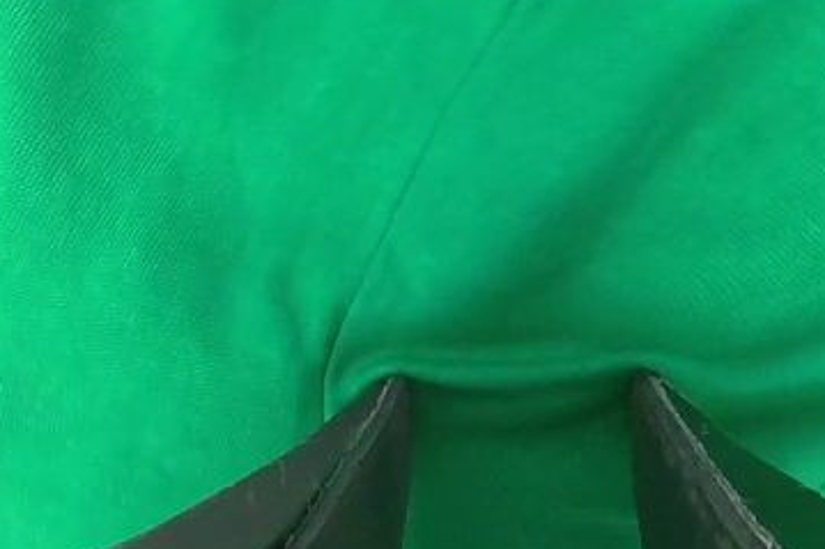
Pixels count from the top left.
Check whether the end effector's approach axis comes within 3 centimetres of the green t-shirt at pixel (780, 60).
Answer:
no
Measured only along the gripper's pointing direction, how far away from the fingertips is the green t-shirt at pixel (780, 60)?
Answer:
2.8 centimetres
